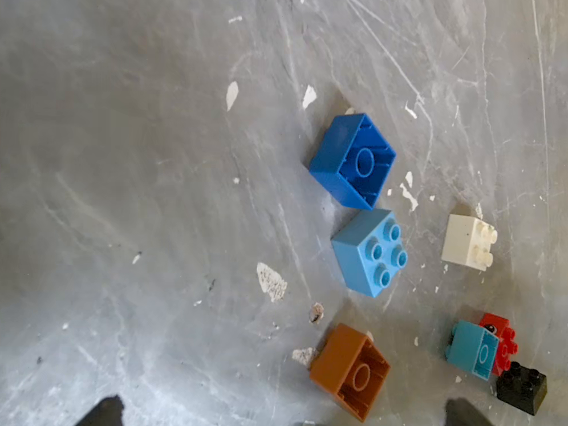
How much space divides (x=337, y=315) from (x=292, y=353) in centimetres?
3.5

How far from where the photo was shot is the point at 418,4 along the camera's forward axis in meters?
0.229

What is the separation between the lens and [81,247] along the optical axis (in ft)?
0.416

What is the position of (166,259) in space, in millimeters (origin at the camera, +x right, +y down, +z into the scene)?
(-45, 17, 146)

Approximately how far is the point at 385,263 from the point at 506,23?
230 millimetres

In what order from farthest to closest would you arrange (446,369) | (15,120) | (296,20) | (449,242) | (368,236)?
(446,369), (449,242), (368,236), (296,20), (15,120)

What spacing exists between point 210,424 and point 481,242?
0.209 meters

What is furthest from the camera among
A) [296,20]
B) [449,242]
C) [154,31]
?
[449,242]

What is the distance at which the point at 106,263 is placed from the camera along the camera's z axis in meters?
0.132

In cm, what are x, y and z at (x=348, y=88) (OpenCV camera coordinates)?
(3.3, -6.1, 19.9)

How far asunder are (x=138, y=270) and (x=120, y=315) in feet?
0.053

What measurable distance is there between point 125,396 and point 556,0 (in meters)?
0.466

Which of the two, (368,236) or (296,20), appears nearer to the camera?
(296,20)

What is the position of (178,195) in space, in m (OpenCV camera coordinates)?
(-0.041, -0.006, 0.146)

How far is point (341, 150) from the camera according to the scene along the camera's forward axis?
170 millimetres

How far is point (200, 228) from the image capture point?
15.4 cm

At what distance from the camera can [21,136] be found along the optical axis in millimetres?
113

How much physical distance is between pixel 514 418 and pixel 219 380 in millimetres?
381

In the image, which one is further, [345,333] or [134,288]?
[345,333]

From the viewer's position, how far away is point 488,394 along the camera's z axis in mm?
355

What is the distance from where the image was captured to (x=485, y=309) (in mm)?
332

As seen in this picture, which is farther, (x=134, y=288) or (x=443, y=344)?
(x=443, y=344)

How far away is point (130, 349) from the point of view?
0.141 metres
